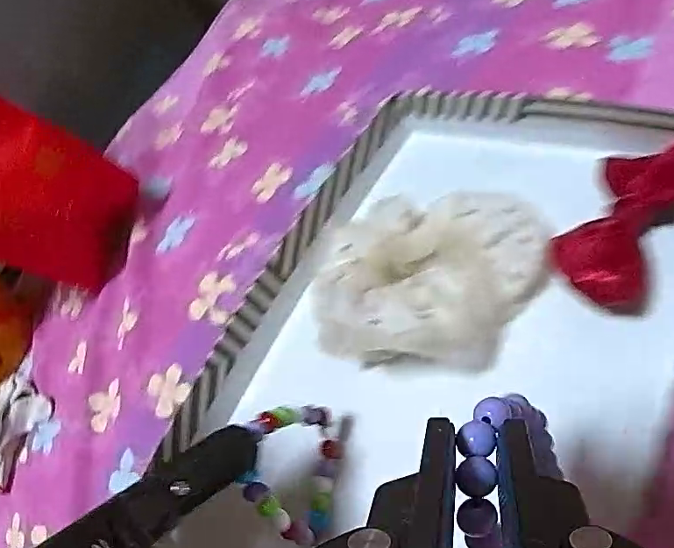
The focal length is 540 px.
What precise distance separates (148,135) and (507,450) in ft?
2.043

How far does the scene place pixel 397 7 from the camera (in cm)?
54.0

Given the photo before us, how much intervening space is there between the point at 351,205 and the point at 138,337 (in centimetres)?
19.5

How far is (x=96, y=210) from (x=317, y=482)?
322 mm

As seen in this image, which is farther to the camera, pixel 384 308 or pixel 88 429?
pixel 88 429

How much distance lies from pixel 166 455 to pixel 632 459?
0.235m

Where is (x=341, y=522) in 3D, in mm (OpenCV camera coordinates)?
(-2, 116, 236)

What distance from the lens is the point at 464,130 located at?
343 millimetres

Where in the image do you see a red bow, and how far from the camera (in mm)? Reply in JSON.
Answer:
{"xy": [619, 229], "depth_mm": 228}

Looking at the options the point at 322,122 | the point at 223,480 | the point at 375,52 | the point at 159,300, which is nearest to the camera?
the point at 223,480

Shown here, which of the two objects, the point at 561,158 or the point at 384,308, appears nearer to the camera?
the point at 384,308

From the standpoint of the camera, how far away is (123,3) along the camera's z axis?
1.156m

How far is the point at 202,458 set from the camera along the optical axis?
17.6cm

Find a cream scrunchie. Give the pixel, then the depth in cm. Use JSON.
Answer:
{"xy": [426, 278], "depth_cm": 25.5}

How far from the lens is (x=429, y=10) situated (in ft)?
1.656

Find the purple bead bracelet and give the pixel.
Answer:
[475, 480]

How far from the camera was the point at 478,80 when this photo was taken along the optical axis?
1.276ft

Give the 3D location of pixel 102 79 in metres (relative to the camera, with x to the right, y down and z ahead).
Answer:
(-0.592, -0.465, 1.175)

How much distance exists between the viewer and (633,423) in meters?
0.195

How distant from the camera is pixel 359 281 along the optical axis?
26.9cm
